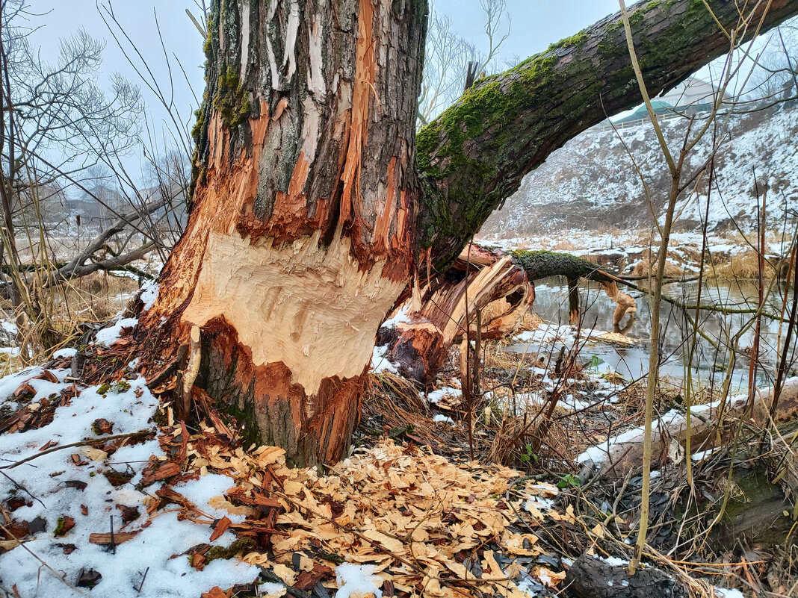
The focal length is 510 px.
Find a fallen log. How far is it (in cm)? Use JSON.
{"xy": [479, 293], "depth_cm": 186.4}
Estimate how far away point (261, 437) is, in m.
1.035
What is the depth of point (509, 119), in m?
1.164
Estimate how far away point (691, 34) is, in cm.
109.9
